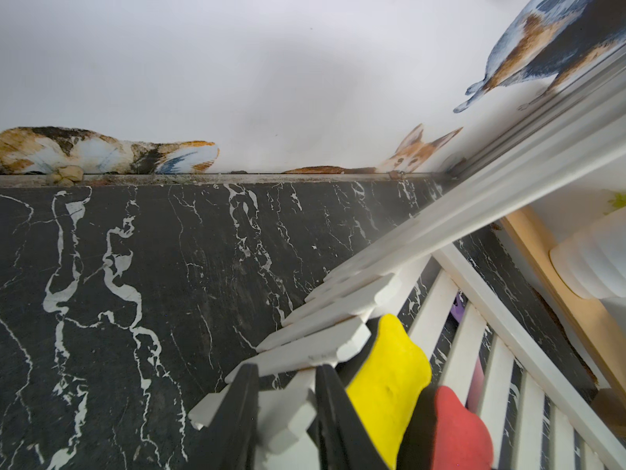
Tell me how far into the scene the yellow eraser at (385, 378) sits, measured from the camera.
About 133 mm
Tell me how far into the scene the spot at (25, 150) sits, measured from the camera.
About 201 mm
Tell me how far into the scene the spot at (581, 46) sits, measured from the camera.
About 451 mm
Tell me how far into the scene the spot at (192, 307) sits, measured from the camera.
About 232 mm
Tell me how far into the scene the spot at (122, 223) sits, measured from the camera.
About 230 mm
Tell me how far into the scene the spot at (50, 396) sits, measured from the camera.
About 162 mm
